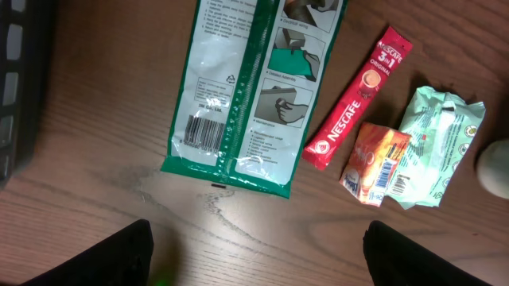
Query: After swapping the positions of the green packet near (262, 42) and the small orange sachet near (382, 142) in an editor, which side of the small orange sachet near (382, 142) is the green packet near (262, 42) on, left or right?
Result: Right.
Query: Suppose the picture is reflected across a vertical line. Would the small orange sachet near (382, 142) then sit to the right or left of the green packet near (262, 42)?
Result: Left.
